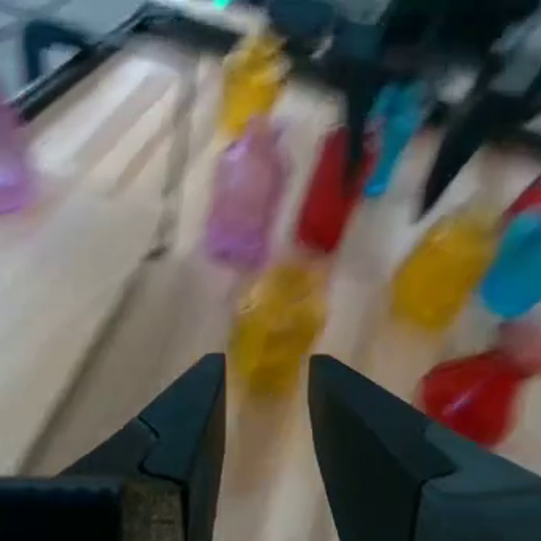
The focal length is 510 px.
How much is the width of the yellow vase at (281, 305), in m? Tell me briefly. It measures about 0.054 metres.
